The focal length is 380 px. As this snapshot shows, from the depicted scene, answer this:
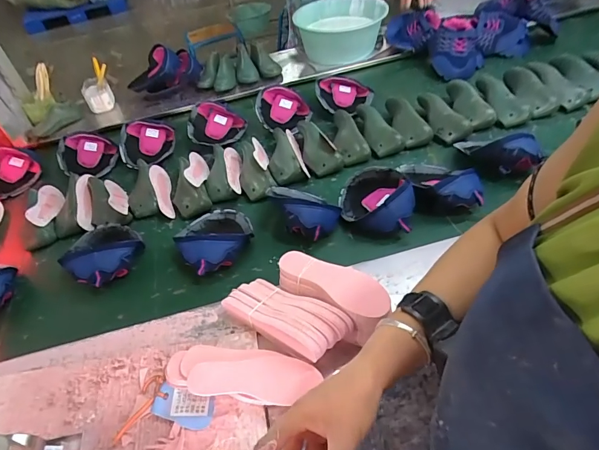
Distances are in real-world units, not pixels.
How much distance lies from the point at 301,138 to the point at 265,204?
0.984 feet

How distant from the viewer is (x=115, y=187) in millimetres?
967

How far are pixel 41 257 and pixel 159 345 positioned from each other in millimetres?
445

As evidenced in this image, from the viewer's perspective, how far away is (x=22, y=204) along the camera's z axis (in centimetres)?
94.0

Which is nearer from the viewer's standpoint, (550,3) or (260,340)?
(260,340)

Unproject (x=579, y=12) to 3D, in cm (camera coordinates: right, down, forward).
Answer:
(104.2, -79.2, 151.5)

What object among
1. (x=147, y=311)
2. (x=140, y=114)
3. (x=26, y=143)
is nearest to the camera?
(x=147, y=311)

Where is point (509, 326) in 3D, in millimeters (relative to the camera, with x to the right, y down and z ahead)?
(130, 63, 243)

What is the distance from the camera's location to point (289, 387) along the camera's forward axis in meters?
0.52

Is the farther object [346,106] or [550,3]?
[550,3]

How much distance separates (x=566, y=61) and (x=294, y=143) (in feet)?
2.82

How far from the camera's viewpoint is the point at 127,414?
0.55 metres

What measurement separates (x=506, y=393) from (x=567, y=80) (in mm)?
1146

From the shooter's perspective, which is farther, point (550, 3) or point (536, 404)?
point (550, 3)

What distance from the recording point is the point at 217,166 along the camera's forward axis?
3.212 ft

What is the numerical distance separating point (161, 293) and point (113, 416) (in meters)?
0.25

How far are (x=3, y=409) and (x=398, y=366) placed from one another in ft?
1.99

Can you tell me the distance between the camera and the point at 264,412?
53.6cm

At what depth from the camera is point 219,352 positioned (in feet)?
1.88

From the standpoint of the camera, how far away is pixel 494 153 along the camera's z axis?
845 millimetres

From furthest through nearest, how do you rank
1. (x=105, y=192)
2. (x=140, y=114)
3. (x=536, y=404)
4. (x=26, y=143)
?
(x=140, y=114), (x=26, y=143), (x=105, y=192), (x=536, y=404)

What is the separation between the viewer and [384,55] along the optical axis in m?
1.45

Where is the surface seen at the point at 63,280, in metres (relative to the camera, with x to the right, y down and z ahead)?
(-0.509, 0.119, 0.793)
